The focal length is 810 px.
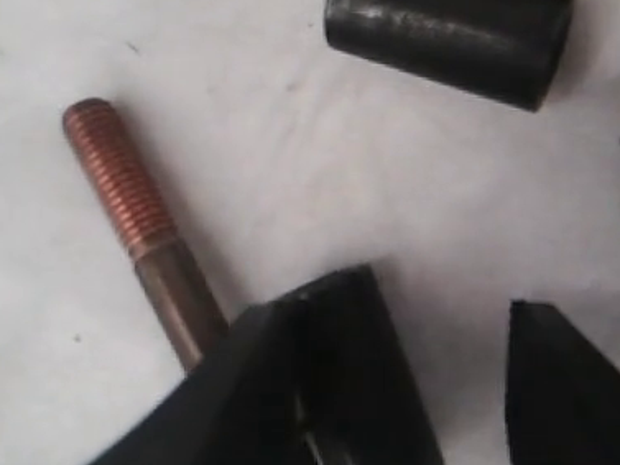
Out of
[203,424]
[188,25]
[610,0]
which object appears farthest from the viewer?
[188,25]

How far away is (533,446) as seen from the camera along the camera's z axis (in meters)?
0.10

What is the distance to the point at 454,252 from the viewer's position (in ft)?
0.41

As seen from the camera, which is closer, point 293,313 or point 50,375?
point 293,313

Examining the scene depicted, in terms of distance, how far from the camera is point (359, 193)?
0.13 metres

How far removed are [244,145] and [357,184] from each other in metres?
0.02

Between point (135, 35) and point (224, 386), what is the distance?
0.07 meters

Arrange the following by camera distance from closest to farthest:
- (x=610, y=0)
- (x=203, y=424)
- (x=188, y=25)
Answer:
(x=203, y=424)
(x=610, y=0)
(x=188, y=25)

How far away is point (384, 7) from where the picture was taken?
11.0 cm

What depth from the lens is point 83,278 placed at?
5.81 inches

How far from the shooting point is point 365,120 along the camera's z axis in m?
0.13

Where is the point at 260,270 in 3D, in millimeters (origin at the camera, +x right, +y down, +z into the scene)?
(-8, 6, 137)

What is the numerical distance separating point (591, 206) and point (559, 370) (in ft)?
0.11

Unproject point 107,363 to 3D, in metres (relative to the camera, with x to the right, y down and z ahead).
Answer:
(-0.034, 0.022, 0.148)

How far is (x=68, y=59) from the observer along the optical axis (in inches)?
5.60

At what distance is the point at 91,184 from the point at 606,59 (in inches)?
3.46

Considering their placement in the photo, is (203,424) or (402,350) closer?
(203,424)

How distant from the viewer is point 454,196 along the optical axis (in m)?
0.12

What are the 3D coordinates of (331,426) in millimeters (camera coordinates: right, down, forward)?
(3, 27, 120)

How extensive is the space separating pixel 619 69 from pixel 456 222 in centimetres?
3.4

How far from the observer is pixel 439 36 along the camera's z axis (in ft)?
0.35

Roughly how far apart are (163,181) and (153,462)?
0.07 meters
